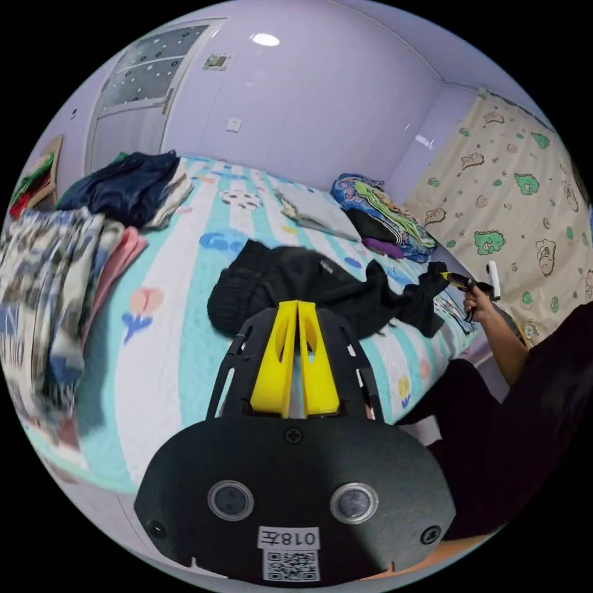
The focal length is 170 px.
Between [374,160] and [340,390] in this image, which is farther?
[374,160]

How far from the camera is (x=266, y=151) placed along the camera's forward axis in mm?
1144

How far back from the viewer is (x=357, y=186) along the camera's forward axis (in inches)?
53.54

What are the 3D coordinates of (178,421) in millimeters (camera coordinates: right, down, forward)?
(-133, 133, 137)

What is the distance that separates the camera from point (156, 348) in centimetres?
17.1

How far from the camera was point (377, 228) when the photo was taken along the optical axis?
2.896 ft

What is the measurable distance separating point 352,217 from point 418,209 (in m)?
1.01

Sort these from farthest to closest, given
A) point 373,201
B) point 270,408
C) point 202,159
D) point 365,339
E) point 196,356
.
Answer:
point 373,201 > point 202,159 > point 365,339 > point 196,356 > point 270,408

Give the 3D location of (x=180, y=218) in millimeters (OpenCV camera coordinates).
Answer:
(-324, -227, 383)

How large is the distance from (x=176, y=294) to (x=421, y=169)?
2.20 meters

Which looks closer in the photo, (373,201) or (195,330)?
(195,330)

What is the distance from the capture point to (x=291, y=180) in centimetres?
140.7

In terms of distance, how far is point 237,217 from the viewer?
0.51 meters

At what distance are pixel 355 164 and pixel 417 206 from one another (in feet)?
2.46

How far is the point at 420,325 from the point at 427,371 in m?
0.16

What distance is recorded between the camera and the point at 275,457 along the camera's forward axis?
0.04 metres

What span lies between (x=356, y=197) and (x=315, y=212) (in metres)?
0.95

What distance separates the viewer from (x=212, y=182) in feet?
2.14

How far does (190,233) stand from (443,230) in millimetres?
1714

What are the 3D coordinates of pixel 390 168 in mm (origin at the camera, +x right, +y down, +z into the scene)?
(1060, -1519, 1482)

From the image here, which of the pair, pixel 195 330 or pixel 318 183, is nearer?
pixel 195 330

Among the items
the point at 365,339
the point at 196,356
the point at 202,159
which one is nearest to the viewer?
the point at 196,356

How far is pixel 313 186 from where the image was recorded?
4.961 feet
